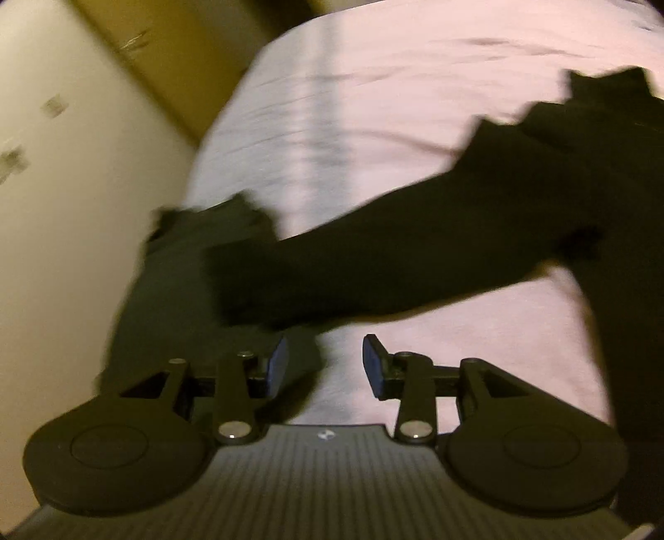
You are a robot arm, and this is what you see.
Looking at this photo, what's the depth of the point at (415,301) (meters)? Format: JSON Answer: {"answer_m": 0.244}
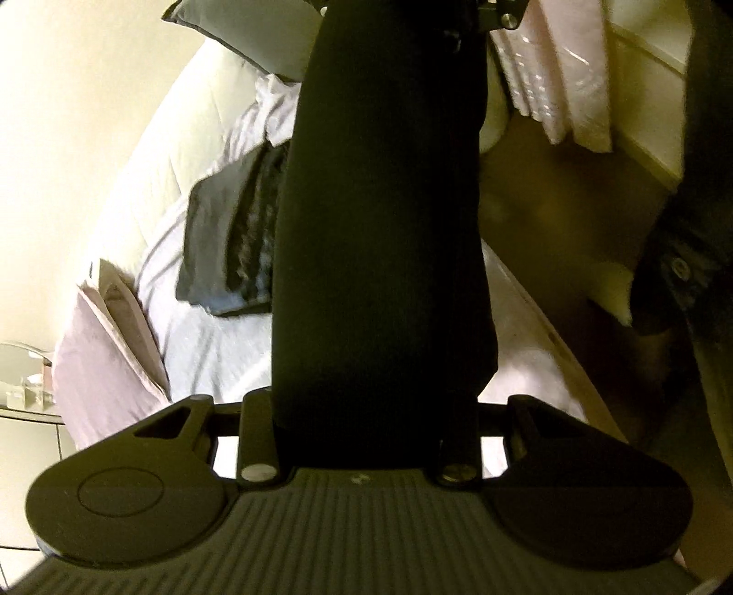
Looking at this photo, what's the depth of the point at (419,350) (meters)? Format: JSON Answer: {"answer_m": 0.081}
